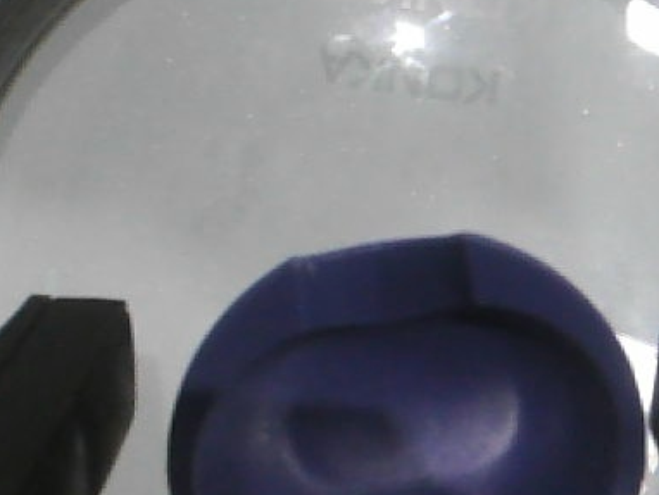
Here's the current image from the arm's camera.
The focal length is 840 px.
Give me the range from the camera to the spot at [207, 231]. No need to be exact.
It's about 17 centimetres away.
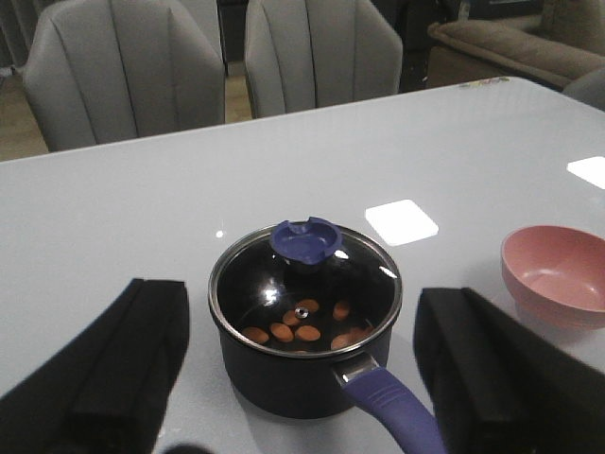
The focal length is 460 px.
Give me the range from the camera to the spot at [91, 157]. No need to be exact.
It's about 80 centimetres away.
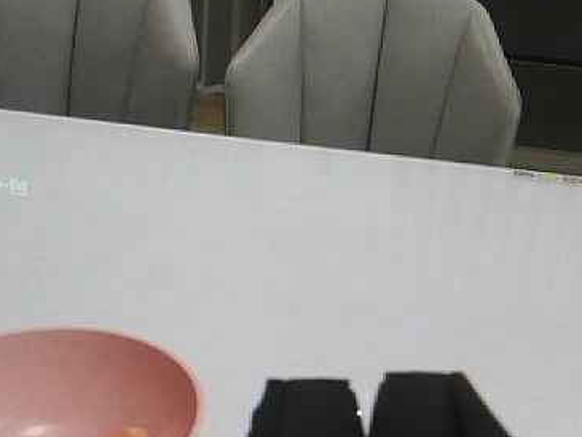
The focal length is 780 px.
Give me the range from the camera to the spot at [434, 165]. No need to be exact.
It's about 89 centimetres away.
